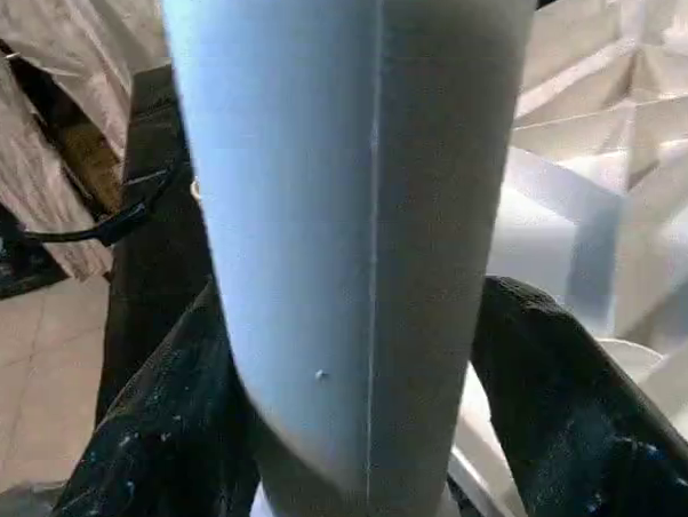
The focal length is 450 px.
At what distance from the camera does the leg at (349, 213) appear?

5.0 cm

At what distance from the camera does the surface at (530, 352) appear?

7.5 cm

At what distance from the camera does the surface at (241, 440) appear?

7.3 cm

